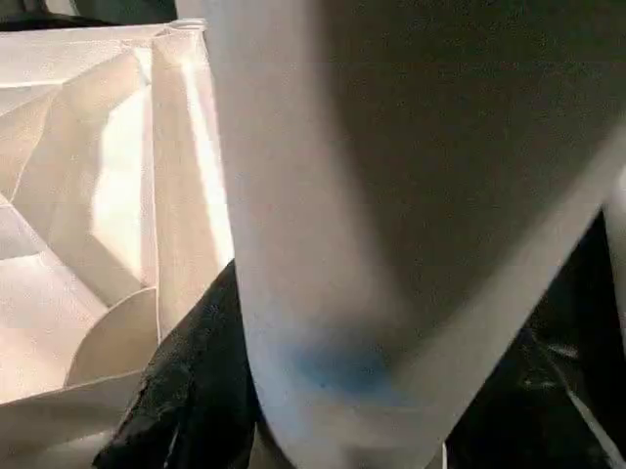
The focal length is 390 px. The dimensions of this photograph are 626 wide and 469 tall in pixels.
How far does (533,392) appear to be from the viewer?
62 mm

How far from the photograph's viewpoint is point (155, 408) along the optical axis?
5.9cm

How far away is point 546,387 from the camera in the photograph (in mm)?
63

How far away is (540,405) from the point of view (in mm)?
61

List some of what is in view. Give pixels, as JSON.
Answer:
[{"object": "leg", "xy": [322, 243]}]

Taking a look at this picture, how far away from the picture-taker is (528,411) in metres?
0.061

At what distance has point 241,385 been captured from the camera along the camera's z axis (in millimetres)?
71

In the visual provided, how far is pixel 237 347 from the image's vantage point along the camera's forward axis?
0.238ft
